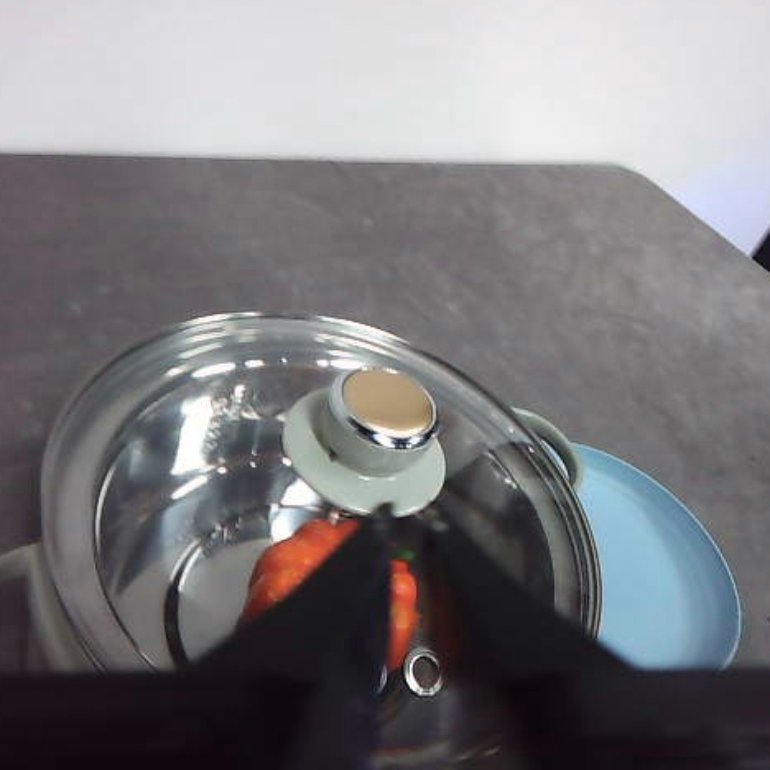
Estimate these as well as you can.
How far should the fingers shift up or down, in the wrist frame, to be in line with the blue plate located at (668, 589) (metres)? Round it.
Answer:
Around 0.25 m down, I think.
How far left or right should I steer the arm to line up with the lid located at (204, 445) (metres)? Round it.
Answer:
Around 0.10 m to the left.
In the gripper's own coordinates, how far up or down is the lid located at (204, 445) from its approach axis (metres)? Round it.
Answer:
It's 0.09 m down.
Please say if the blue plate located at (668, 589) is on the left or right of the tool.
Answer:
Hmm, right.
